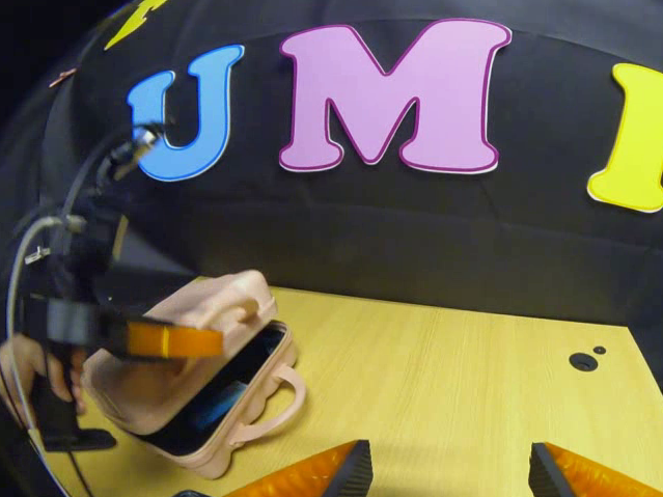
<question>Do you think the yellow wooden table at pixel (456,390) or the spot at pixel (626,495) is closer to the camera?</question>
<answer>the spot at pixel (626,495)</answer>
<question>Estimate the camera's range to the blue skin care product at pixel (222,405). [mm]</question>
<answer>462 millimetres</answer>
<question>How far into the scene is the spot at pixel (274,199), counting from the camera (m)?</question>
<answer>0.646 metres</answer>
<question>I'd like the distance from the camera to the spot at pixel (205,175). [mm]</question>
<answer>664 millimetres</answer>
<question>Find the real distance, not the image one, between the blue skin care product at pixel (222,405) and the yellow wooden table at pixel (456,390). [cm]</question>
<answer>37.8 centimetres</answer>
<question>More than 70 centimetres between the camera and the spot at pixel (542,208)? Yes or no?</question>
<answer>no</answer>
